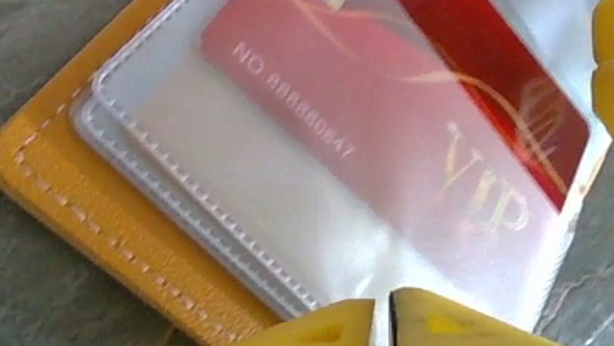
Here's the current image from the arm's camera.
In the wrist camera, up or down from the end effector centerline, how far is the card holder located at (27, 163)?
Move 0.9 inches up.
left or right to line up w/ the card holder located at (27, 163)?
left
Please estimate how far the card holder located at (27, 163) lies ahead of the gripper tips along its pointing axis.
Estimated 0.3 inches.
